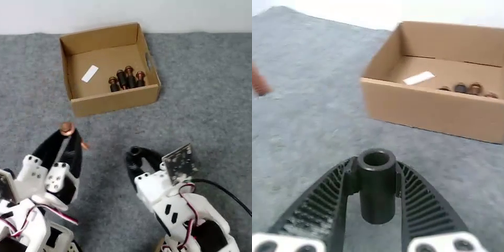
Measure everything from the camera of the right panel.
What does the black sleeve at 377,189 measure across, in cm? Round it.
Somewhere near 2 centimeters.

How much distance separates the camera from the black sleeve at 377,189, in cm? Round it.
Looks like 12 centimeters.

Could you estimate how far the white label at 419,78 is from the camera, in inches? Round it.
Close to 16 inches.

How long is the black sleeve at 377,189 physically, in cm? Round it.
4 centimeters end to end.

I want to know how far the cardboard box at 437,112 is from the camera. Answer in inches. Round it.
I'd say 12 inches.

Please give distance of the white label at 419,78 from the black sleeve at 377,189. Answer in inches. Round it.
Around 12 inches.

